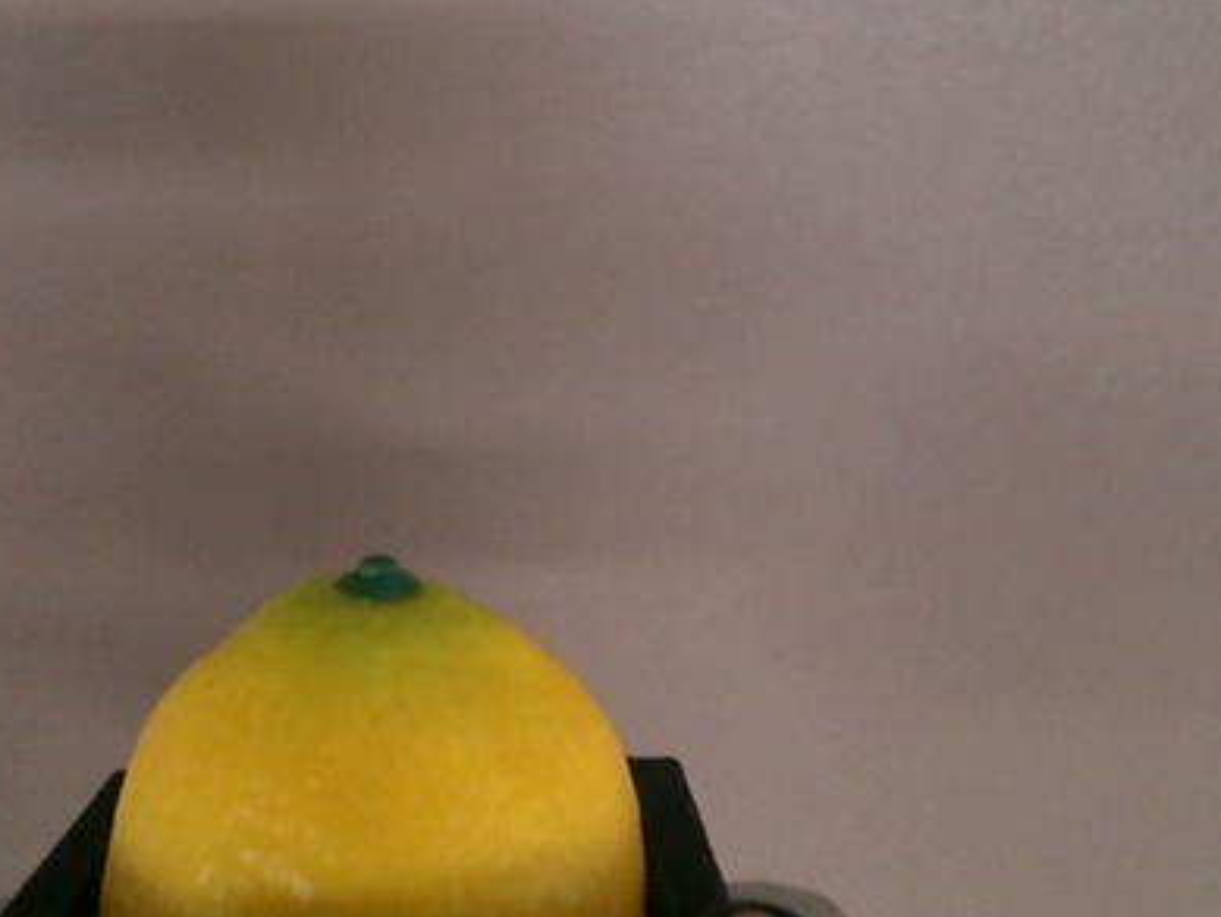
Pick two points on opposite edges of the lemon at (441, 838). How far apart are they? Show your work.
Real size ~ 5.2 cm
Edge pixels: (111, 838), (638, 838)
Apparent size = 638 - 111 = 527 px
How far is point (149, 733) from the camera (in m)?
0.123
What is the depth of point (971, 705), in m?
0.291
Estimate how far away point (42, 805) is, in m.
0.309
